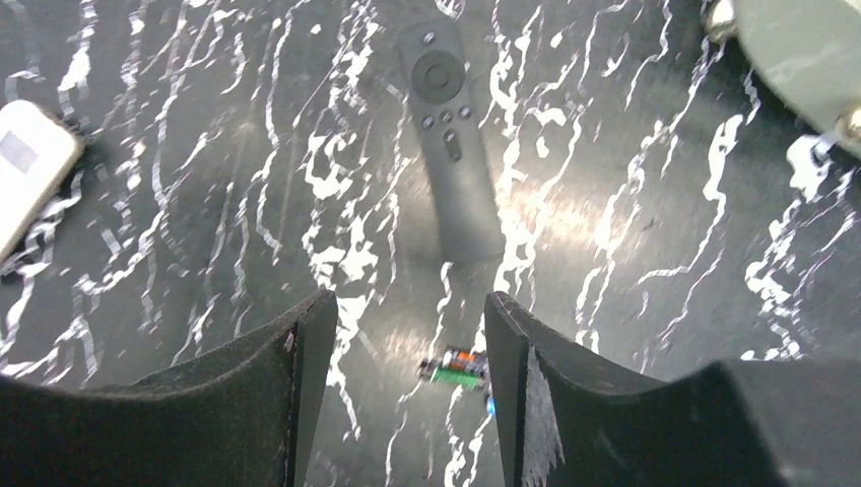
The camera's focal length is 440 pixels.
What left-right shift would put the TCP in line with the black remote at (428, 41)? Round it. 1 cm to the right
How far must the jaws travel forward to reach the level of the black remote? Round it. about 20 cm
